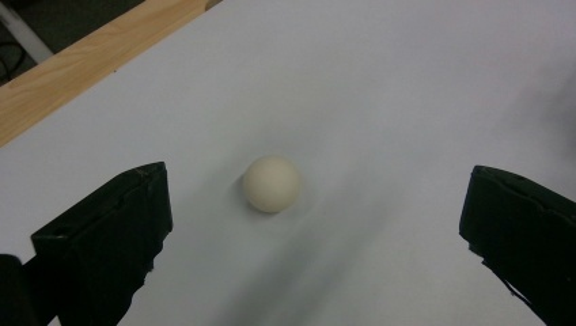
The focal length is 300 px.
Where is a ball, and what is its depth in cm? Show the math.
Position in the image: (272, 184)
Edge pixels: (250, 205), (292, 163)
Apparent size = √((292 - 250)² + (205 - 163)²) = 59 px
Physical size ≈ 4.1 cm
Depth = focal length · physical size / apparent size = 300 · 4.1 / 59 = 20.8 cm
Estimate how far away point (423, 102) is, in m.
0.263
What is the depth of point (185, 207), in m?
0.223
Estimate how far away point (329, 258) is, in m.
0.204
